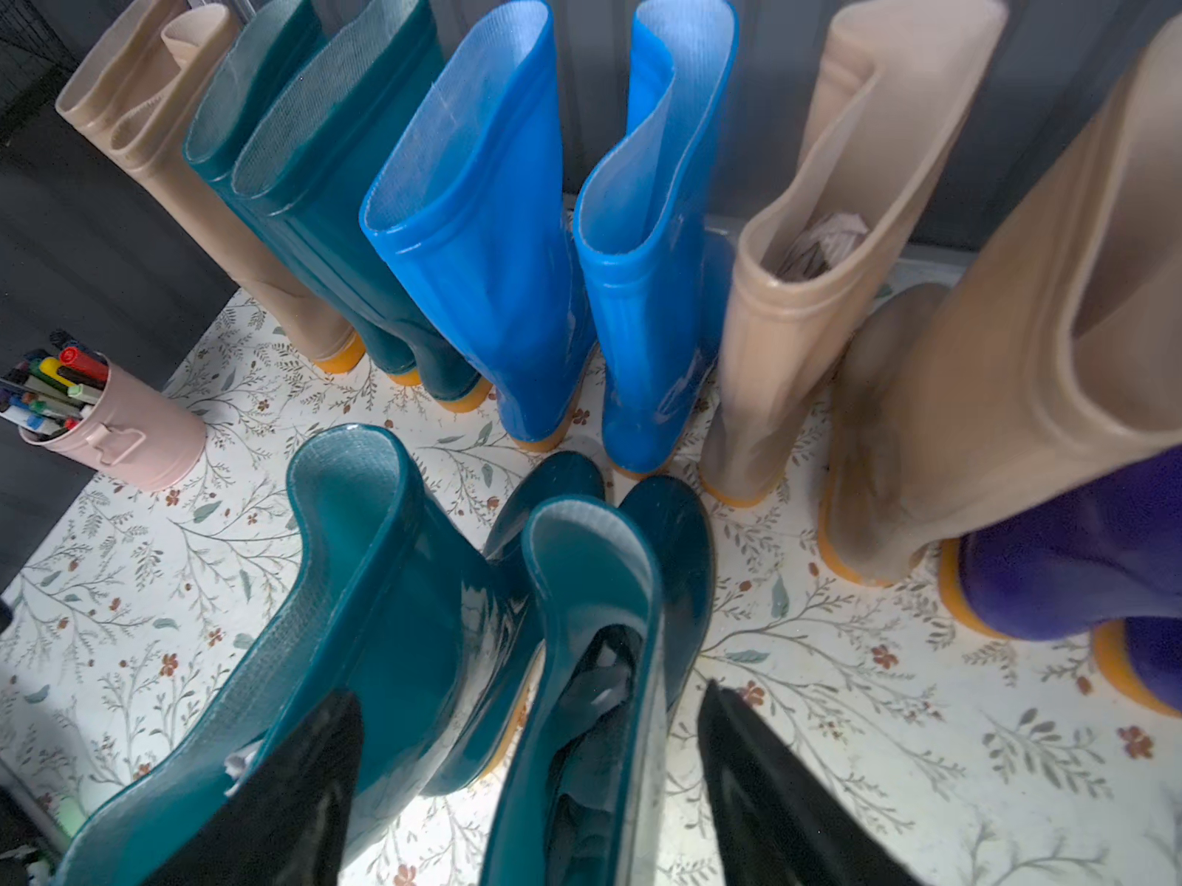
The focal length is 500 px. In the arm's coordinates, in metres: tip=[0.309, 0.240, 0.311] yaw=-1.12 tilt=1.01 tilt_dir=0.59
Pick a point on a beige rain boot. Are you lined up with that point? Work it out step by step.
Beige rain boot: at (132, 124)
Where the gripper would land, going straight down: (629, 742)
Gap right in the picture ~ -0.285 m
Gap up in the picture ~ 0.326 m
Picture right, in the arm's axes = (cos(yaw), sin(yaw)) = (cos(-1.12), sin(-1.12)) = (0.436, -0.900)
Picture up, in the arm's axes = (-sin(yaw), cos(yaw)) = (0.900, 0.436)
Move = gap right * picture right + gap up * picture up = -0.285 * (0.436, -0.900) + 0.326 * (0.900, 0.436) = (0.169, 0.399) m
Goal = tip + move = (0.309, 0.240) + (0.169, 0.399) = (0.478, 0.639) m
Distance to move = sqrt(0.169**2 + 0.399**2) = 0.433 m
Lined up (within 0.02 m)? 0.433 >= 0.02, so no
